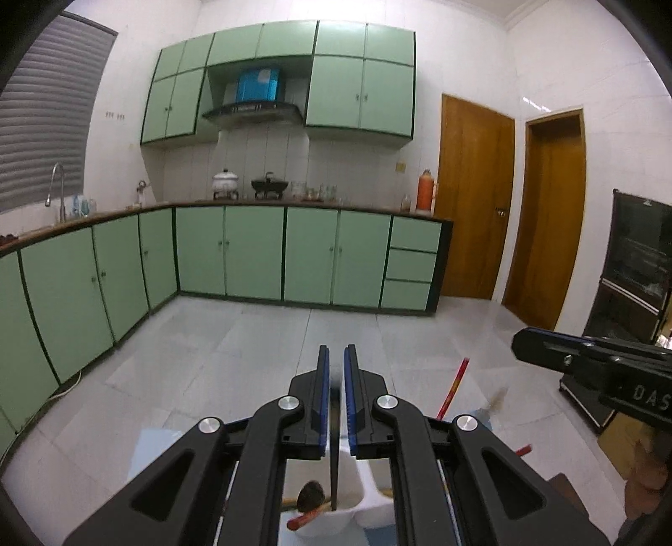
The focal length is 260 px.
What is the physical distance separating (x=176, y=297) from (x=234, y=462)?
224.7cm

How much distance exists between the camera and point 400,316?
6.431 ft

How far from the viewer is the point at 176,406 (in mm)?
880

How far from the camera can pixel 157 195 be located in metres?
2.023

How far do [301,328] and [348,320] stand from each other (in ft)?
1.188

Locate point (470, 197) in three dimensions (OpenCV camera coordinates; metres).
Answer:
(1.300, -0.853, 2.147)

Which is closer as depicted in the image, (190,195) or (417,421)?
(417,421)

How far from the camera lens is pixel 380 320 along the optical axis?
1865 mm

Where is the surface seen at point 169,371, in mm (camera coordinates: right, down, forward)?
(-865, 442, 1077)

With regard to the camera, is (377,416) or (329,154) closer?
(377,416)

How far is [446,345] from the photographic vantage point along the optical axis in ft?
5.192

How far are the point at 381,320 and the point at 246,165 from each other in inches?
70.46

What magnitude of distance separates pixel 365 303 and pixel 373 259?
343 mm

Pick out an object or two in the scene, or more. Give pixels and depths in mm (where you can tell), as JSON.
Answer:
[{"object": "white holder", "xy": [348, 510]}, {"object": "spoon", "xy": [312, 492], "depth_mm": 157}, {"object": "dark chopstick", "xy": [334, 462]}, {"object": "red stick", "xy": [303, 521]}]

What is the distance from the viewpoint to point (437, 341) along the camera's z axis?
163.0 cm

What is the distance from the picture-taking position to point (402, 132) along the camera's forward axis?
62.07 inches

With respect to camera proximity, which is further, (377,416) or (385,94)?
(385,94)

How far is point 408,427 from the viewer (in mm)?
63
